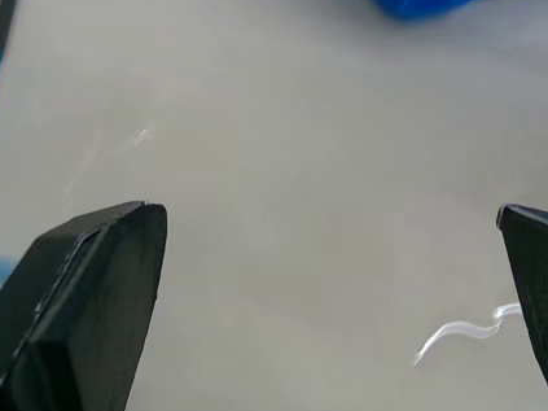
Query: Judging from the image, how far is the spot at pixel (79, 322) from the spot at pixel (60, 407) (cm)? Number only.
Result: 1.1
Query: please estimate depth for the spot at pixel (82, 283)
In cm, please. Number only.
Result: 6.8
Query: What's the camera depth reading for the spot at pixel (79, 322) (cm)? Number only.
Result: 6.5
Query: Of the spot at pixel (377, 20) and the spot at pixel (60, 407), which sits deeper in the scene?
Result: spot at pixel (377, 20)
